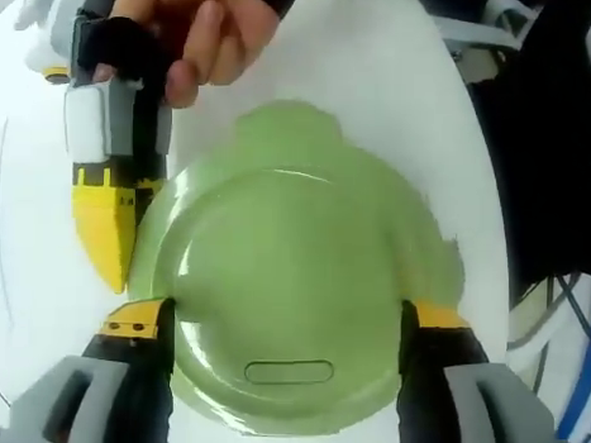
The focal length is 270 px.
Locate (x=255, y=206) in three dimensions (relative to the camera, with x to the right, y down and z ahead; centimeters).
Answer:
(-1.9, -0.7, 12.2)

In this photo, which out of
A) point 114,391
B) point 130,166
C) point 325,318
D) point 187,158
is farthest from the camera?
point 187,158

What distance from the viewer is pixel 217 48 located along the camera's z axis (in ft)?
0.344

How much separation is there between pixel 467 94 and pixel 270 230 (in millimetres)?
246

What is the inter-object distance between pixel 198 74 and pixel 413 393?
16.1cm

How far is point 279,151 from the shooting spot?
0.120 meters

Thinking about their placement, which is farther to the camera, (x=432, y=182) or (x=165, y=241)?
(x=432, y=182)

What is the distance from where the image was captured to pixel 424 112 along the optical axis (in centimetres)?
20.7

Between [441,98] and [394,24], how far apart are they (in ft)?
0.309

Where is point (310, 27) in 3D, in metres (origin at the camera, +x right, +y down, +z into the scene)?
(0.017, -0.183, 0.205)

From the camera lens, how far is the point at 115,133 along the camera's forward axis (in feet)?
0.282

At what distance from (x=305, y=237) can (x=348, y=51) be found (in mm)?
187

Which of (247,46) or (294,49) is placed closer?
(247,46)

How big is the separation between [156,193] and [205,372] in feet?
0.330

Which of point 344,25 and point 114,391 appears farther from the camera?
point 344,25

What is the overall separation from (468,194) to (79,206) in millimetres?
279

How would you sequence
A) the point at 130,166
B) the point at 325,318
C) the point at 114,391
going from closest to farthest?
the point at 114,391, the point at 130,166, the point at 325,318

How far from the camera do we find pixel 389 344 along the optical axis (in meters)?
0.121

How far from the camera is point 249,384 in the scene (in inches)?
4.84

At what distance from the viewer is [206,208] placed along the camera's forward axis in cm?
12.2

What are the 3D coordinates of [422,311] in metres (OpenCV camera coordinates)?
(0.054, 0.039, 0.100)

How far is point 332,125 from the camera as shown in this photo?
19.9 centimetres

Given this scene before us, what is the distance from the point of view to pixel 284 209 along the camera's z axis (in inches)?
4.80
